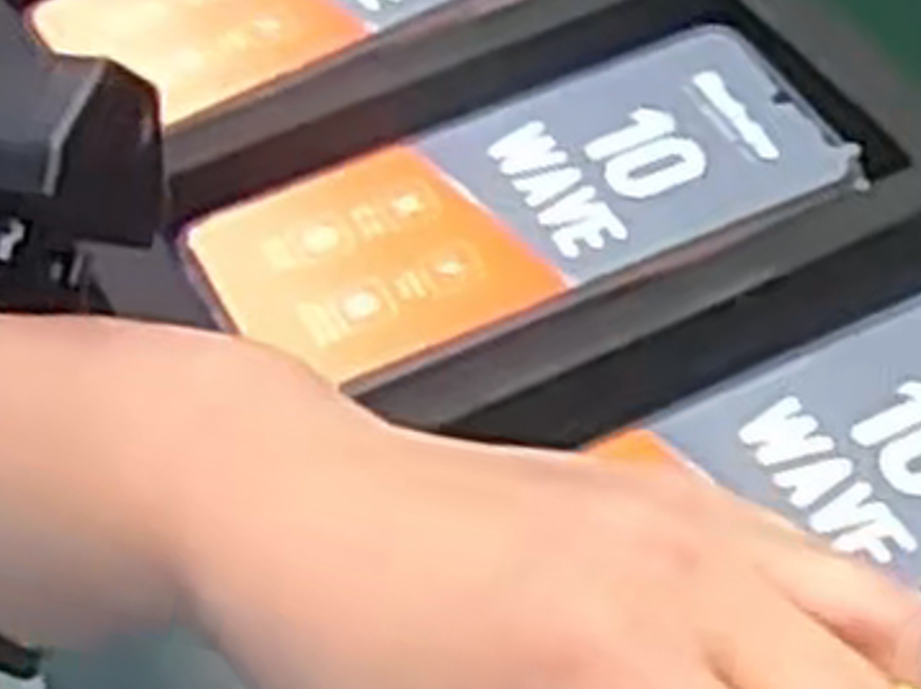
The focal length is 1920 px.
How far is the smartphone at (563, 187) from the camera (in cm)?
51.3
